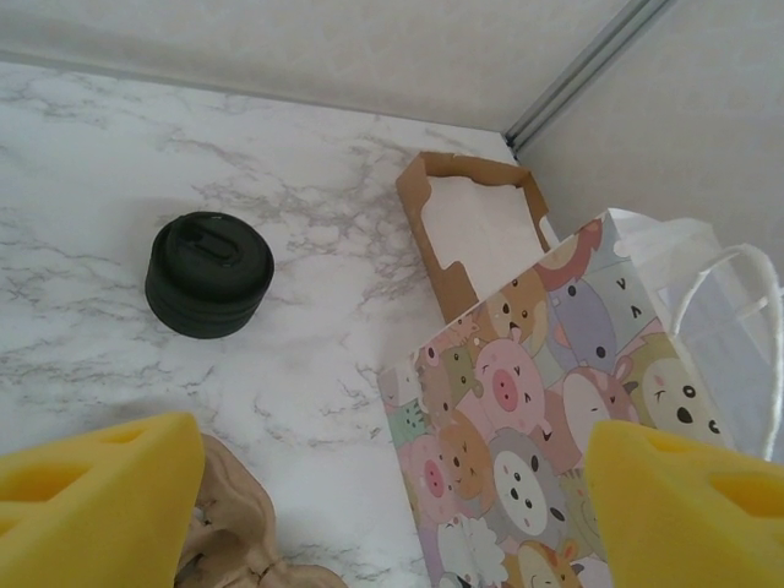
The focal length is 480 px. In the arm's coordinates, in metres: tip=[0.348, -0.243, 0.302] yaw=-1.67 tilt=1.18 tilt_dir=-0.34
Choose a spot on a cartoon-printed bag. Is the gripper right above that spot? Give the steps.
Cartoon-printed bag: at (494, 407)
Where the gripper would land: (166, 558)
Gap right in the picture: about 0.157 m
Gap up in the picture: about 0.086 m
Picture right, in the arm's axes = (cos(yaw), sin(yaw)) = (cos(-1.67), sin(-1.67)) = (-0.099, -0.995)
Picture up, in the arm's axes = (-sin(yaw), cos(yaw)) = (0.995, -0.099)
Move = gap right * picture right + gap up * picture up = 0.157 * (-0.099, -0.995) + 0.086 * (0.995, -0.099) = (0.070, -0.165) m
Target = tip + move = (0.348, -0.243) + (0.070, -0.165) = (0.418, -0.408) m
Length of the move = sqrt(0.070^2 + (-0.165)^2) = 0.179 m
Lined up (within 0.02 m)? 0.179 >= 0.02, so no
